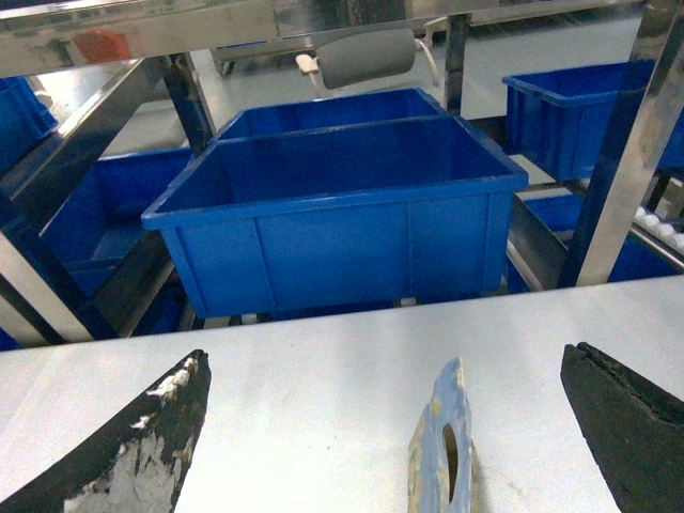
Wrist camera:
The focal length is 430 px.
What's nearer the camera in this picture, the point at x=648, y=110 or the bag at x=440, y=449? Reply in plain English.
The bag at x=440, y=449 is nearer the lens.
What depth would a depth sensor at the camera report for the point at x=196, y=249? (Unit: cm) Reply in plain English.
It's about 54.1 centimeters away.
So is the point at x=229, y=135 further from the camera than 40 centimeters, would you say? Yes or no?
yes
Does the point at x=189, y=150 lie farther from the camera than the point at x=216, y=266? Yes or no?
yes
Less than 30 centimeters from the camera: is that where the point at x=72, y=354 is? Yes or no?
no
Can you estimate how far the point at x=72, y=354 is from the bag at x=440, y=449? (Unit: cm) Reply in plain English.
46.4 centimeters or so.
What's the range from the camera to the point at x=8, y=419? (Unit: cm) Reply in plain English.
That's 46.1 centimeters.
